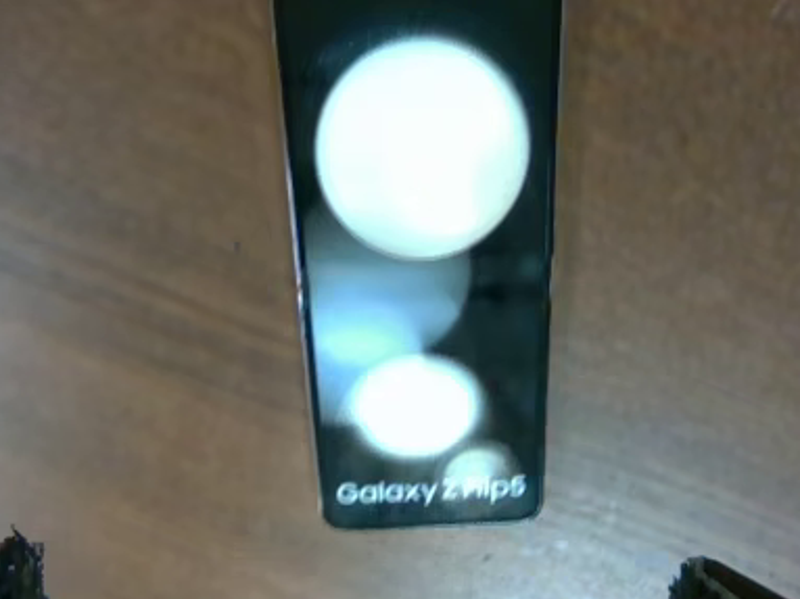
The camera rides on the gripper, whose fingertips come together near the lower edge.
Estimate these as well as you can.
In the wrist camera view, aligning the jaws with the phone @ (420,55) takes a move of 1.4 cm right and 6.4 cm up.
